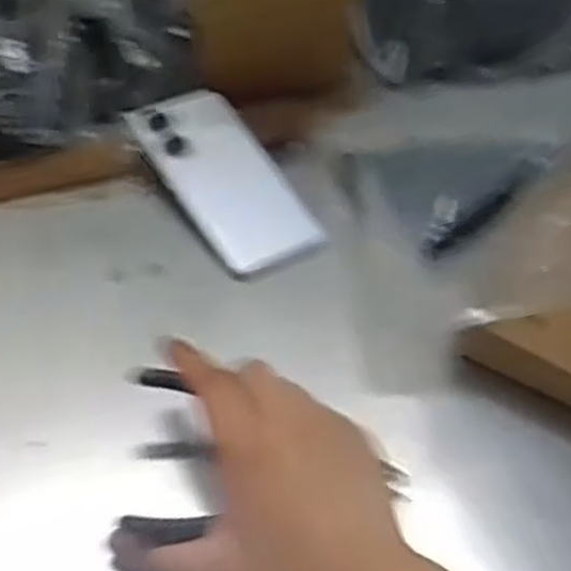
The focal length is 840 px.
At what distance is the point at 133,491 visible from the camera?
1.922 ft

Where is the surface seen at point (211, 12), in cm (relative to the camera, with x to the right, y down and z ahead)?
(-7.2, -26.8, 79.5)

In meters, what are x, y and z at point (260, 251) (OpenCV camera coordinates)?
(-0.018, -0.025, 0.586)

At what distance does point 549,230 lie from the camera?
56.6 centimetres

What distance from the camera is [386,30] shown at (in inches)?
32.91

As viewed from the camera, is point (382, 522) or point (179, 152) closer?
point (382, 522)

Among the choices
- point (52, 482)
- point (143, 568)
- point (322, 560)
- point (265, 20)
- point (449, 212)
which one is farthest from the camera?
point (265, 20)

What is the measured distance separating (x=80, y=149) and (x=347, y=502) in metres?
0.348

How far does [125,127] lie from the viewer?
0.627 meters

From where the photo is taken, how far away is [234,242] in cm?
58.9

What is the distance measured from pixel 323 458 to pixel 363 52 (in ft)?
1.320

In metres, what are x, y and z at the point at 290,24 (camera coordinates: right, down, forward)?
(0.005, -0.240, 0.750)

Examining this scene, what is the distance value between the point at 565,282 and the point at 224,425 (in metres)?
0.260

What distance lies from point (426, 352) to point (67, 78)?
13.02 inches

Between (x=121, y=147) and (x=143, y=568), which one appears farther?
(x=121, y=147)

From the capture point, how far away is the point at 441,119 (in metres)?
0.643

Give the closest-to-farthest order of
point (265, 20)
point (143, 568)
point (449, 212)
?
point (143, 568), point (449, 212), point (265, 20)

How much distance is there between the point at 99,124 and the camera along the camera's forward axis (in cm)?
62.7

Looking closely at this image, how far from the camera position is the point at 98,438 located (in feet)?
1.950

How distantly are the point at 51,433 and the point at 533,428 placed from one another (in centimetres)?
31.8

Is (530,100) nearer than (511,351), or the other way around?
(511,351)

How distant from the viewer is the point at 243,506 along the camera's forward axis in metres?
0.407

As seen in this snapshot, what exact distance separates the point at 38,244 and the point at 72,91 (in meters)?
0.120
